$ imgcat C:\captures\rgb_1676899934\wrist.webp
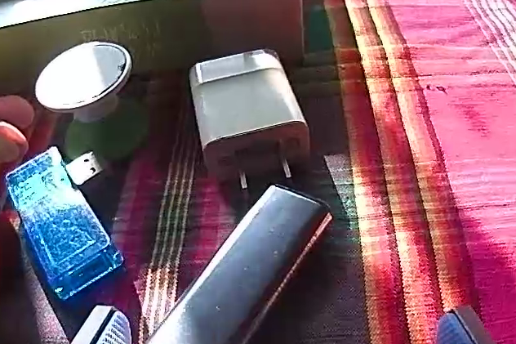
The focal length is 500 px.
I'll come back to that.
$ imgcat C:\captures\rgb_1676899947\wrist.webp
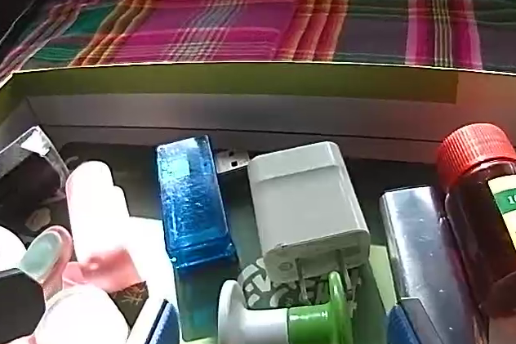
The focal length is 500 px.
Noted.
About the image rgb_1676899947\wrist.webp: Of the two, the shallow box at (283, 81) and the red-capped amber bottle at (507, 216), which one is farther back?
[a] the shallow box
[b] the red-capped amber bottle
a
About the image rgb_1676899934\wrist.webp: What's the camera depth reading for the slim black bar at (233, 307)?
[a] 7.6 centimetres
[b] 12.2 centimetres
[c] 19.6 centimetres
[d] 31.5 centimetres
b
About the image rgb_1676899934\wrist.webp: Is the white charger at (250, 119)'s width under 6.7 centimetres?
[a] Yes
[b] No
a
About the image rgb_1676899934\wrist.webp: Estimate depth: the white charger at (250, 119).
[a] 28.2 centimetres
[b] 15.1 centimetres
b
